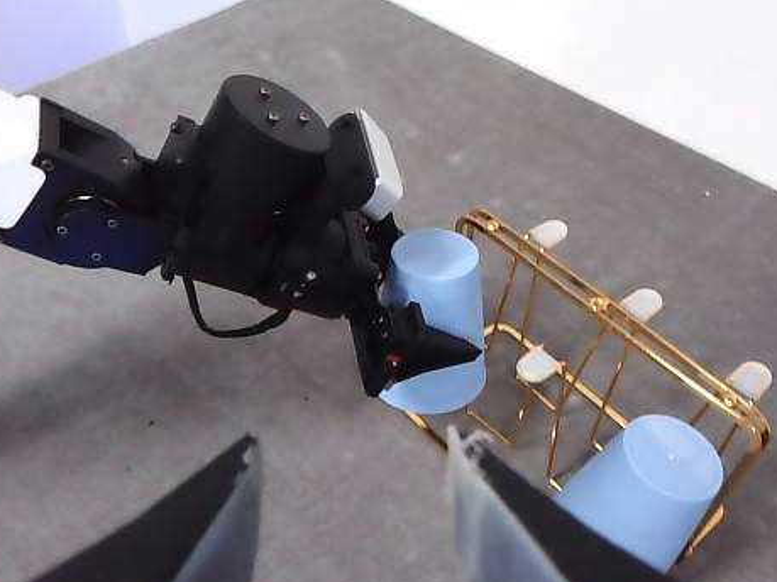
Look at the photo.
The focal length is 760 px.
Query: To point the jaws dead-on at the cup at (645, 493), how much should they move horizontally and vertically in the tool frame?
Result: 148 mm to the right; 168 mm down
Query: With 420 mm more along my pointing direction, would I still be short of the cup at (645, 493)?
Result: no
